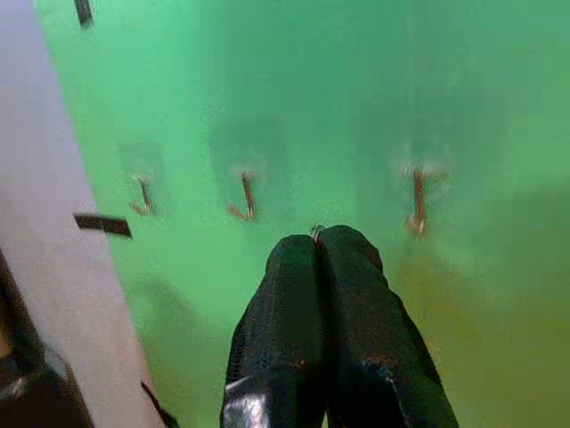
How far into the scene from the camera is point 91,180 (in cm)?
29.4

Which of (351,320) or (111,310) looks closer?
(351,320)

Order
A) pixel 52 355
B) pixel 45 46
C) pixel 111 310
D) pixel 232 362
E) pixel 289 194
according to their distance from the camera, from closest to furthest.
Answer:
pixel 232 362, pixel 289 194, pixel 45 46, pixel 111 310, pixel 52 355

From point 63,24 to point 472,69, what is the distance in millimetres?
253

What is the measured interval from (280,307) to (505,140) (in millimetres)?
109

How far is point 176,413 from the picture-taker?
0.359 metres

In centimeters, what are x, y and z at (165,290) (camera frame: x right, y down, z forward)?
(-9.5, 6.3, 28.5)

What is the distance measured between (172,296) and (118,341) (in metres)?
0.155

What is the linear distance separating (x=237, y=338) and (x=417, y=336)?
0.032 metres

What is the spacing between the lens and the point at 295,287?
68 millimetres

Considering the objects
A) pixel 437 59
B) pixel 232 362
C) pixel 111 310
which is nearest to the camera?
pixel 232 362

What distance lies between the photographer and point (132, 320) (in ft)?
1.130

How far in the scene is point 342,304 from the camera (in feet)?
0.216

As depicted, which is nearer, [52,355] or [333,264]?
[333,264]

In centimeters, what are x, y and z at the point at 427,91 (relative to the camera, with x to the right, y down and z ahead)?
(5.4, -4.5, 13.7)

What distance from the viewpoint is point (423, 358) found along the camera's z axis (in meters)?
0.061

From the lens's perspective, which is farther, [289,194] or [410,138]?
[289,194]

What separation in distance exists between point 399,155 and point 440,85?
0.030m

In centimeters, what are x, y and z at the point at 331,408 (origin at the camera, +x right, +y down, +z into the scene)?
(0.8, 3.4, 6.2)

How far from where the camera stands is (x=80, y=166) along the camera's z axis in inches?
11.66

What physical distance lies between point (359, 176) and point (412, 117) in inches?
1.34

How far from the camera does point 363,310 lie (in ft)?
0.208

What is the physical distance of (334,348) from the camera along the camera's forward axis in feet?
0.203
